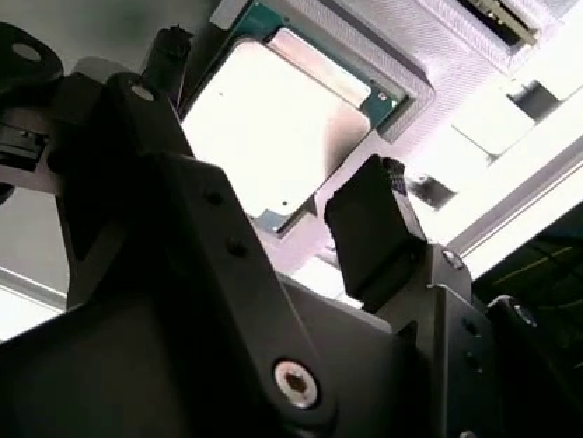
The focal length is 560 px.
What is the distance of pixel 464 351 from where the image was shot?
0.319 ft

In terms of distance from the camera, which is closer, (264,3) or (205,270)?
(205,270)

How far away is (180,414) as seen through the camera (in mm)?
66

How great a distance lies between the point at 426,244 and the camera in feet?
0.439

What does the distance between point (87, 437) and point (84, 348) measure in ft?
0.038

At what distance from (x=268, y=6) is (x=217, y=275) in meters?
0.079

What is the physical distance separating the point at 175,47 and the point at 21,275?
0.347 ft

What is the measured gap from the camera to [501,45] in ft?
0.417

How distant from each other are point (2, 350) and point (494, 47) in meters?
0.114

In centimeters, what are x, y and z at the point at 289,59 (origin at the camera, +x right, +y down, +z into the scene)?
(-0.1, -3.9, 13.8)

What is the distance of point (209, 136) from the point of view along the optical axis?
14.6 centimetres

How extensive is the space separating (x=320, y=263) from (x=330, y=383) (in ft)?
0.433

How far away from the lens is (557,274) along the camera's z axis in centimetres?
137.6

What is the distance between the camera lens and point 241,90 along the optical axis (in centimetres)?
13.9

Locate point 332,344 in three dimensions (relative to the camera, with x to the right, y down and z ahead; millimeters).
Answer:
(6, 20, 89)

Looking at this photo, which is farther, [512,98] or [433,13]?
[512,98]

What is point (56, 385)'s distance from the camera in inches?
2.34

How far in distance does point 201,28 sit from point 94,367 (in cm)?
10.3

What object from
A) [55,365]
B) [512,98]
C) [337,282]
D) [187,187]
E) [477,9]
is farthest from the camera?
[337,282]

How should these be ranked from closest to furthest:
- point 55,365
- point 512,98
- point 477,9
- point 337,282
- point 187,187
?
point 55,365 → point 187,187 → point 477,9 → point 512,98 → point 337,282

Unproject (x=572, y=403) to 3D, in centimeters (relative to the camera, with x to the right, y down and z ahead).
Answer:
(5.0, 3.3, 10.2)

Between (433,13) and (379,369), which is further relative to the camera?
(433,13)

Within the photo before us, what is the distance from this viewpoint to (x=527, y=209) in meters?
0.195
